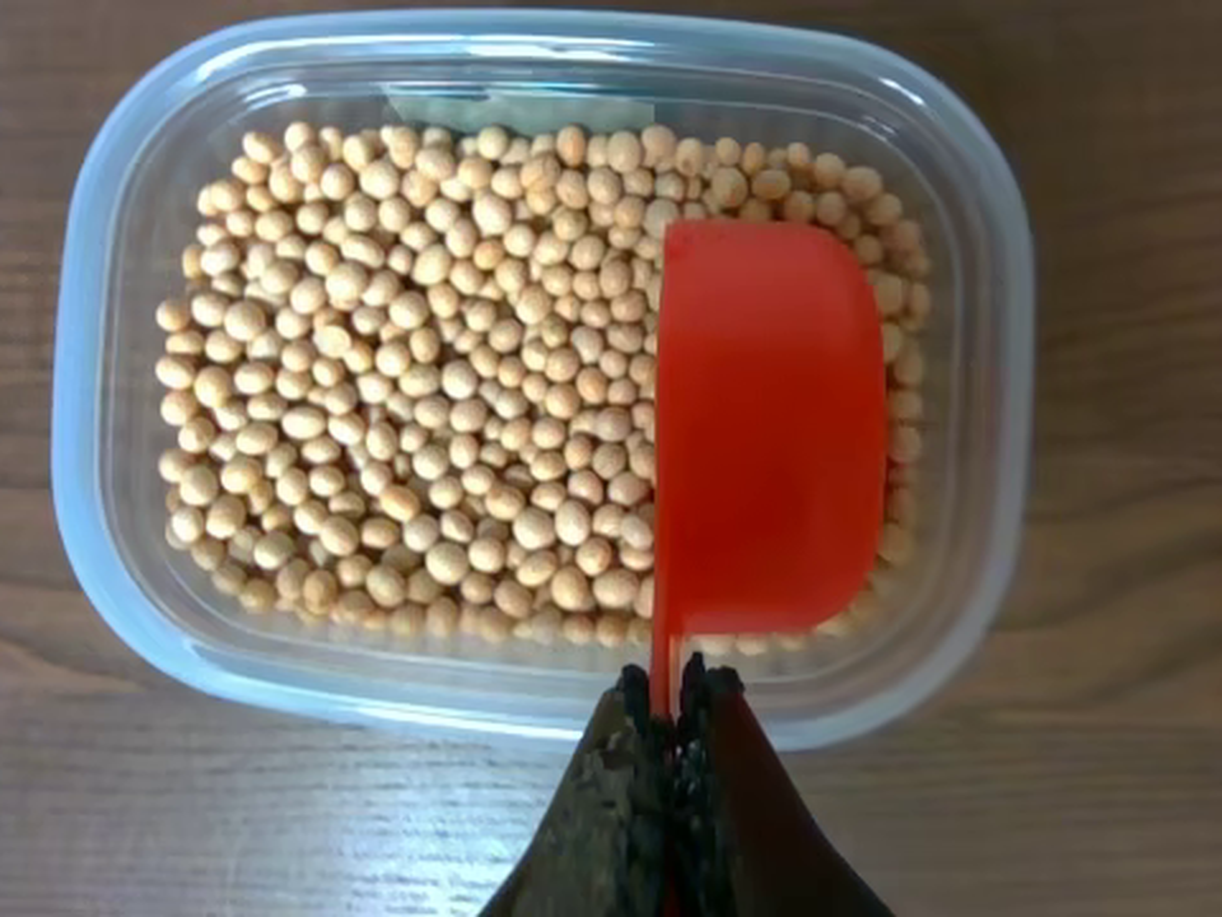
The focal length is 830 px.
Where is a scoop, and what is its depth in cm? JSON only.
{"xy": [770, 403], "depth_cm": 9.8}
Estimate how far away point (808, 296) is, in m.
0.103
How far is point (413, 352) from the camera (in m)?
0.154
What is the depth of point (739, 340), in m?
0.099
